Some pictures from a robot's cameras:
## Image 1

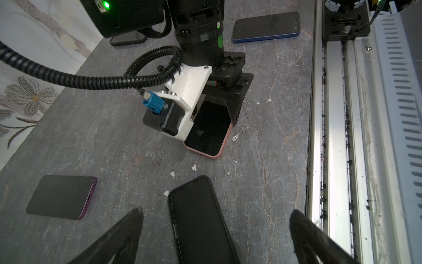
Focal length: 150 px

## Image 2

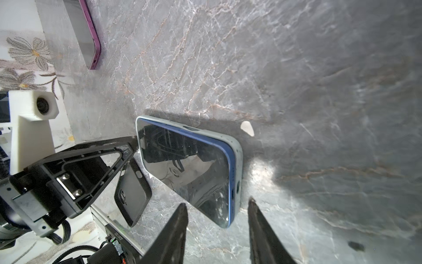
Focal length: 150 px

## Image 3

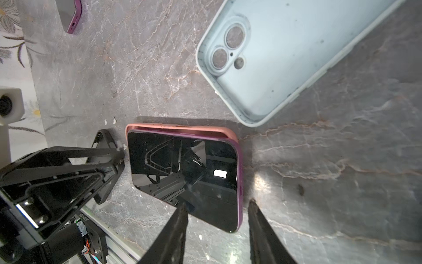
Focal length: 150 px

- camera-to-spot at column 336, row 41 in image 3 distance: 8.0 cm
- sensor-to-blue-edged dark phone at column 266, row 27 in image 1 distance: 33.9 cm
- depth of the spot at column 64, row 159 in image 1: 34.2 cm
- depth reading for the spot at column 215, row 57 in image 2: 11.8 cm
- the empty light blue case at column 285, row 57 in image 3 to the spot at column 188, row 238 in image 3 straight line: 19.5 cm
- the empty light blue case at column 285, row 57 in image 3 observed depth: 9.4 cm
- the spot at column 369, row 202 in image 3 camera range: 8.4 cm
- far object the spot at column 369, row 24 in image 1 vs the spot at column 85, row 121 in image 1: the spot at column 85, row 121 in image 1
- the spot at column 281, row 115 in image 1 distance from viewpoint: 24.9 cm
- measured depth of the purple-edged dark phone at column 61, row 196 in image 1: 28.8 cm
